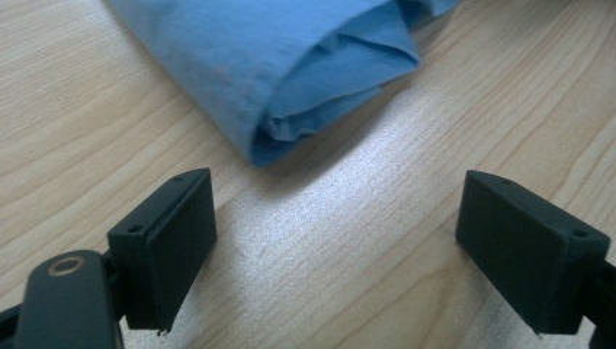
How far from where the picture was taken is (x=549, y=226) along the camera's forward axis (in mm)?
61

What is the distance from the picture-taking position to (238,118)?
0.307ft

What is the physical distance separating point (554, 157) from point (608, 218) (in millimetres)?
26

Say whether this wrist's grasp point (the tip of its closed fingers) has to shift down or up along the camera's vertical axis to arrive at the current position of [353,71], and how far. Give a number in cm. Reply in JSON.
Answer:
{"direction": "up", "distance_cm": 4.2}

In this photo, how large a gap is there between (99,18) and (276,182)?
5.08 inches

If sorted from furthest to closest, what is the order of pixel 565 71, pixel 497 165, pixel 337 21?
pixel 565 71
pixel 497 165
pixel 337 21

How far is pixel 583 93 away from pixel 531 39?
35 mm

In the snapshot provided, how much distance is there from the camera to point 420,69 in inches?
5.42

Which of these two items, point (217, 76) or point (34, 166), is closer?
point (217, 76)

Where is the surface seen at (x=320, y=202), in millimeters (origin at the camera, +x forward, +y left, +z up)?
(109, -4, -10)

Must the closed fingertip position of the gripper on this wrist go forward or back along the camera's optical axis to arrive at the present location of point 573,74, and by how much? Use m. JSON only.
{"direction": "forward", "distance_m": 0.023}

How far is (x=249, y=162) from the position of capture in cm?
11.5

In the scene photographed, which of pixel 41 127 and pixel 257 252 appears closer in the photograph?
pixel 257 252

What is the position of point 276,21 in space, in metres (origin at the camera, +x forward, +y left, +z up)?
(0.091, 0.009, 0.044)

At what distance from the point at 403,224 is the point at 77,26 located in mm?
175

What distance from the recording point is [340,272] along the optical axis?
98 mm

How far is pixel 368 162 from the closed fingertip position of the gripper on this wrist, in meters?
0.018

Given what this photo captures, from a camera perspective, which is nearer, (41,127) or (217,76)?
(217,76)

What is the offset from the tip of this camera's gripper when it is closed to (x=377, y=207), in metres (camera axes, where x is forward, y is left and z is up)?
(-0.006, -0.014, -0.004)

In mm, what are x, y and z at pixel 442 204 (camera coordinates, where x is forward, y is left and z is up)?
(108, -46, -10)

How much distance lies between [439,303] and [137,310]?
3.17 inches

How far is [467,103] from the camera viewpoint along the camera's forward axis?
0.422ft

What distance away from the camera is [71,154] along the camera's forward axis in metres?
0.118

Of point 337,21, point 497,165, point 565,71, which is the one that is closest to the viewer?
point 337,21

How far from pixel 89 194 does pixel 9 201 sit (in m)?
0.027

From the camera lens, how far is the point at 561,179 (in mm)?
112

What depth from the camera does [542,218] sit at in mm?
63
